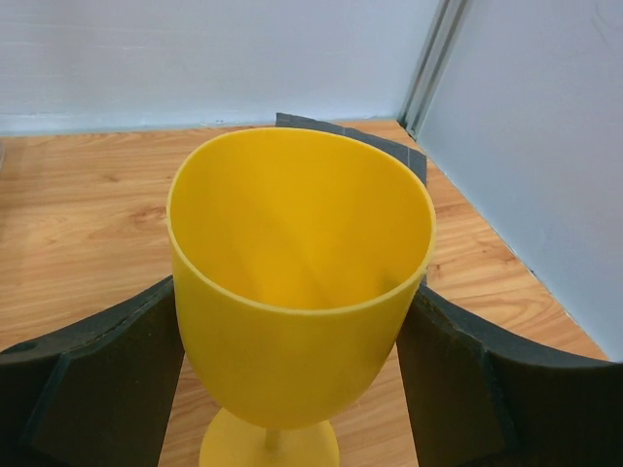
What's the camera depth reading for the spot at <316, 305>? Roughly 17.0 cm from the viewpoint.
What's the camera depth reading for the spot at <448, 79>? Roughly 54.6 cm from the viewpoint.
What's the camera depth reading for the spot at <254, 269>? Roughly 16.2 cm from the viewpoint.
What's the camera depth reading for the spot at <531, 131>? Roughly 43.7 cm from the viewpoint.
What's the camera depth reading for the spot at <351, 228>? Roughly 14.6 cm from the viewpoint.
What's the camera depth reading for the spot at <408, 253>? Roughly 12.0 cm from the viewpoint.
